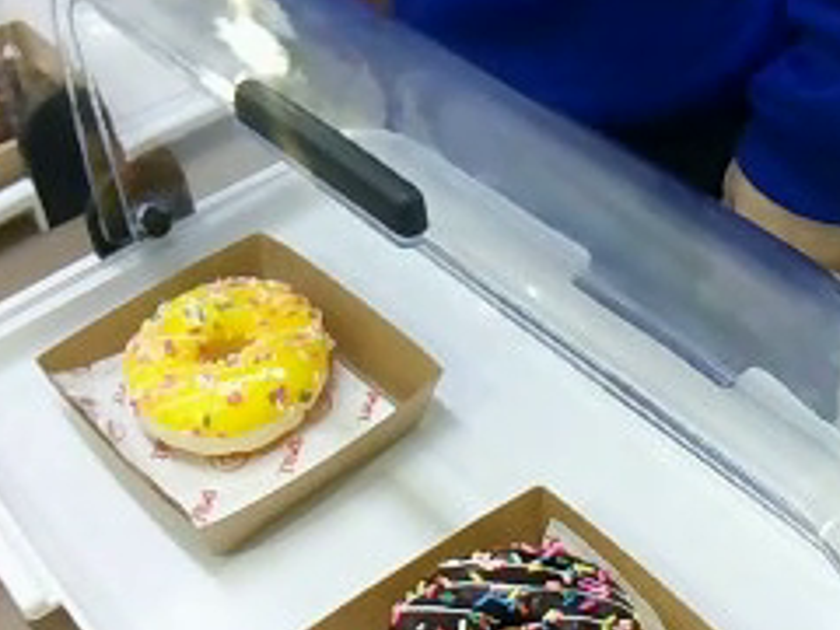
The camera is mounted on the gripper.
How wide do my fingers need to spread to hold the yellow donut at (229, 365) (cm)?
~9.4 centimeters
